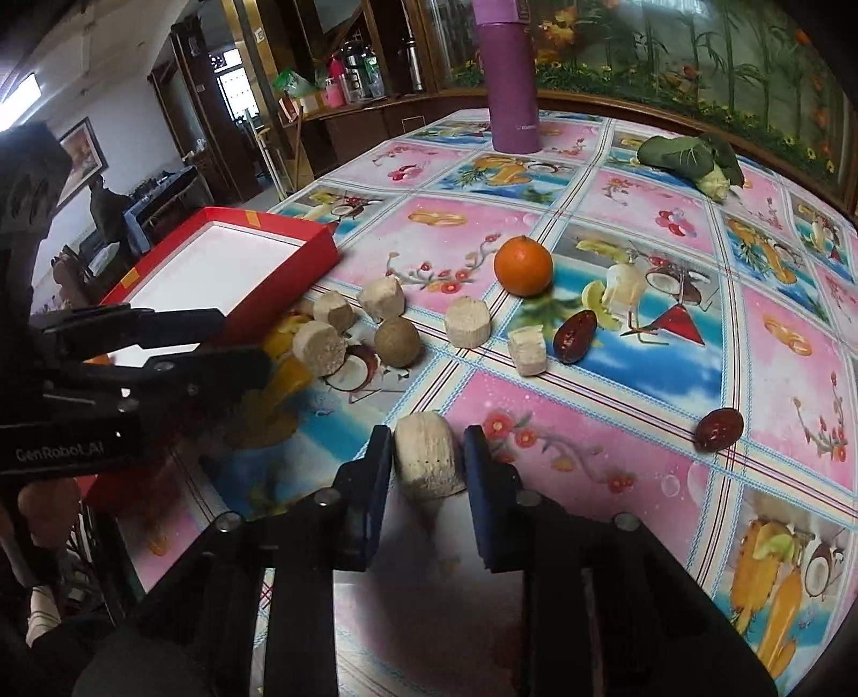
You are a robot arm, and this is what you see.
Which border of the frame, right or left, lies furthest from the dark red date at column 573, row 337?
Left.
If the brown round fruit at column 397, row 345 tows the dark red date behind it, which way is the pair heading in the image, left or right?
Left.
